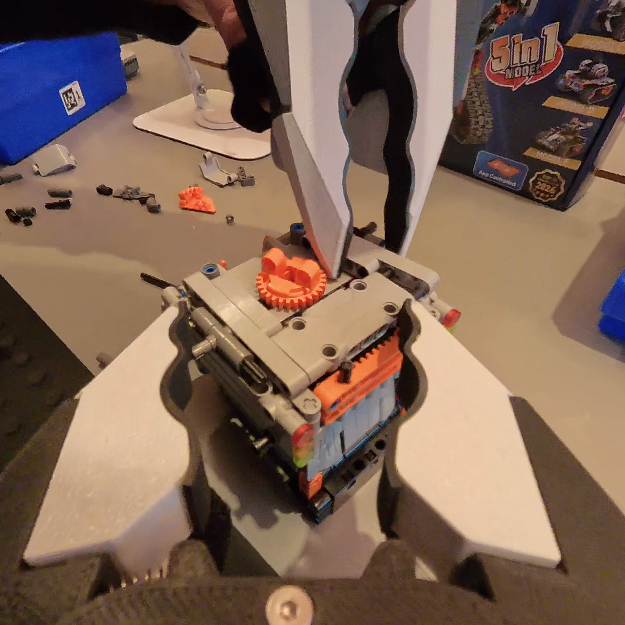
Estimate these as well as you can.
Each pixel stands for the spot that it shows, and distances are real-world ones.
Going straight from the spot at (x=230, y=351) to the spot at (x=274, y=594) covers 3.8 in.
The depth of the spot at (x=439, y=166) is 18.3 in.
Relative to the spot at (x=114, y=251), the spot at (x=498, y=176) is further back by 3.0 in.
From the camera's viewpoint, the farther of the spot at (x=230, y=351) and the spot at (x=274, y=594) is the spot at (x=230, y=351).
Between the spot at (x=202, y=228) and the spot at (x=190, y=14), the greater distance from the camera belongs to the spot at (x=202, y=228).
